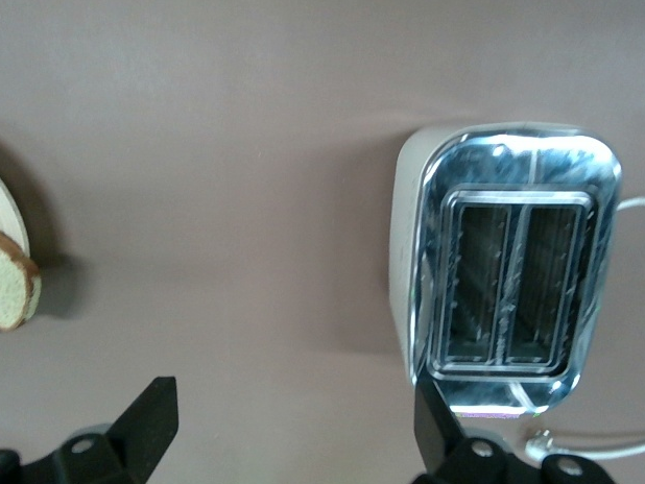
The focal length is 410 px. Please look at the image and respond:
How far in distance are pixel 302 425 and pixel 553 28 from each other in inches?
23.34

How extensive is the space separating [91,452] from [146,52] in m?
0.46

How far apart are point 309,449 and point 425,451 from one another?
0.53 meters

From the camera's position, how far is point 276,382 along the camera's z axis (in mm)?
571

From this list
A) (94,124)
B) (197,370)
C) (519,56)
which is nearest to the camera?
(519,56)

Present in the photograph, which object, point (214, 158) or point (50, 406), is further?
point (50, 406)

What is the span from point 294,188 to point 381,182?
10.4cm

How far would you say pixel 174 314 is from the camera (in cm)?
54.7

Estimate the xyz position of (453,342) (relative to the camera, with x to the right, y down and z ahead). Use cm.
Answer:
(11.6, 9.0, 35.7)

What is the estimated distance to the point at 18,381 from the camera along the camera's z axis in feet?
1.94

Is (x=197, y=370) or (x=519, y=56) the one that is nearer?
(x=519, y=56)

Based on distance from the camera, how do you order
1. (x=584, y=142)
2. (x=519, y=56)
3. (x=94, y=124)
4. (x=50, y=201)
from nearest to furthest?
(x=584, y=142) → (x=519, y=56) → (x=94, y=124) → (x=50, y=201)

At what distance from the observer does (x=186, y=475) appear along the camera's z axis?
2.061ft

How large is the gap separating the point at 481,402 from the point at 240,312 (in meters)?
0.32

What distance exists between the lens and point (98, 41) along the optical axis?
0.45 metres

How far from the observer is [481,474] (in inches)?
3.71

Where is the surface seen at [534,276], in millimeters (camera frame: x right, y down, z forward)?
(194, 32, 365)

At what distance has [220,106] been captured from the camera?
466mm

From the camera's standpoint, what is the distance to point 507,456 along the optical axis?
0.10m

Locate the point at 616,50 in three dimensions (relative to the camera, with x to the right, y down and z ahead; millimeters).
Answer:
(317, -207, 429)

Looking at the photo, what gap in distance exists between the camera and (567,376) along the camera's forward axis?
341mm

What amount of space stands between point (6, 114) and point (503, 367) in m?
0.61

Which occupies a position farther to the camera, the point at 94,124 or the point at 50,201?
the point at 50,201
